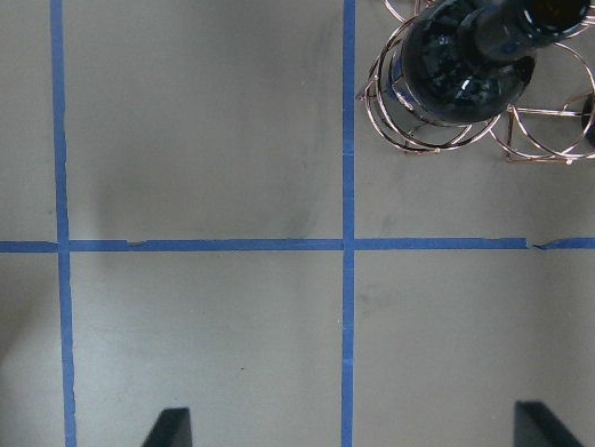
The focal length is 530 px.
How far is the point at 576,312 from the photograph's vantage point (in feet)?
1.49

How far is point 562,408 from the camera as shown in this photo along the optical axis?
0.46 metres

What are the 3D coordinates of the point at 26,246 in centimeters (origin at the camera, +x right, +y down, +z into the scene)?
(-23.2, 2.0, 45.9)

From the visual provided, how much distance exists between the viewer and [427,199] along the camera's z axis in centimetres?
44.8

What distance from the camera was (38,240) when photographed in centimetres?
45.9

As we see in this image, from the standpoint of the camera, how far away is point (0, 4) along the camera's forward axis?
43.9cm

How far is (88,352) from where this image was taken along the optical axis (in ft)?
1.53

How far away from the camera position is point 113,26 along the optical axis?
0.44m

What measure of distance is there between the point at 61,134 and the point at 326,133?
223 mm

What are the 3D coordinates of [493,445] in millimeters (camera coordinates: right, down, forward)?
(175, 198, 468)

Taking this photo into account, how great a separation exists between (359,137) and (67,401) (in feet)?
1.13

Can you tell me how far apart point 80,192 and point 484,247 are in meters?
0.35

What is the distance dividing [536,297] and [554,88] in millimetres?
179

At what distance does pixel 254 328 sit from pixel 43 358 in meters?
0.19

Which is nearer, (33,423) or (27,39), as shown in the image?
(27,39)

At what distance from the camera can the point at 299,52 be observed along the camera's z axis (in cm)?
43.8

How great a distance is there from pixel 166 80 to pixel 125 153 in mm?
71

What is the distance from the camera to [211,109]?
444 millimetres

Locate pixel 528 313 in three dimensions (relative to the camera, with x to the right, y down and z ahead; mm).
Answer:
(201, 79, 456)

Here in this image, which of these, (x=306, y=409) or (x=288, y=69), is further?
(x=306, y=409)

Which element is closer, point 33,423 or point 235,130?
point 235,130
